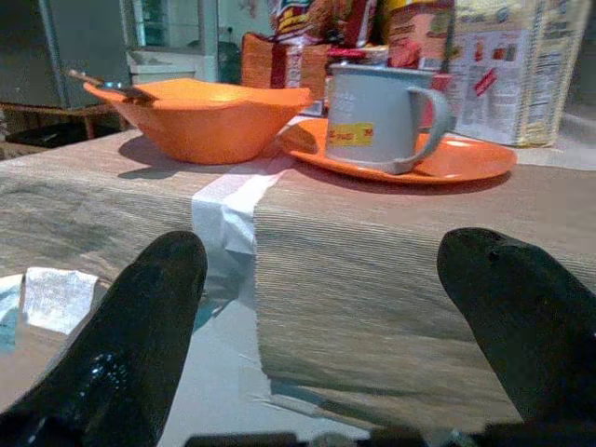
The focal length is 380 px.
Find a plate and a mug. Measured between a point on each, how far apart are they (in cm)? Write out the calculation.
Plate: pixel (460, 160), depth ≈ 36.6 cm
Mug: pixel (377, 102), depth ≈ 28.4 cm
Gap across the image ≈ 10.3 cm
Depth gap = 36.6 − 28.4 = 8.2 cm
Total distance = √(gap across the image² + depth gap²) = √(10.3² + 8.2²) = 13.2 cm
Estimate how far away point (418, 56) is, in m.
0.471
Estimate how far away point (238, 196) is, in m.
0.261
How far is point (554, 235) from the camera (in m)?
0.231
